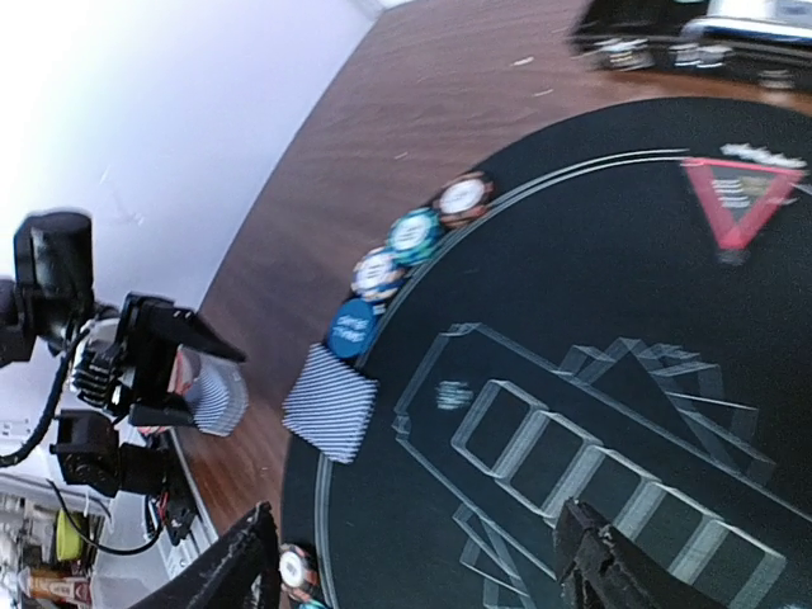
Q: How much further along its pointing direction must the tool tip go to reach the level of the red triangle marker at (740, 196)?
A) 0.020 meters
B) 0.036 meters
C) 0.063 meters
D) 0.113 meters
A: D)
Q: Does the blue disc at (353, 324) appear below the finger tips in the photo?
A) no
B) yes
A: A)
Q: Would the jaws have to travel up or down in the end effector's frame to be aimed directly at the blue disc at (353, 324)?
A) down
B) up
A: A)
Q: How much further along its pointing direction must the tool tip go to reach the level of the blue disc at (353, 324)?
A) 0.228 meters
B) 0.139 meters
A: A)
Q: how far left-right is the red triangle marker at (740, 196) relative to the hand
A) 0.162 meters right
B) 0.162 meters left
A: A)
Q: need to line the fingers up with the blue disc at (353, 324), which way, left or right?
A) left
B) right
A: A)
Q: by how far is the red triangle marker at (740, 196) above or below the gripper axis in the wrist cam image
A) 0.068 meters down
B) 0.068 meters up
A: B)
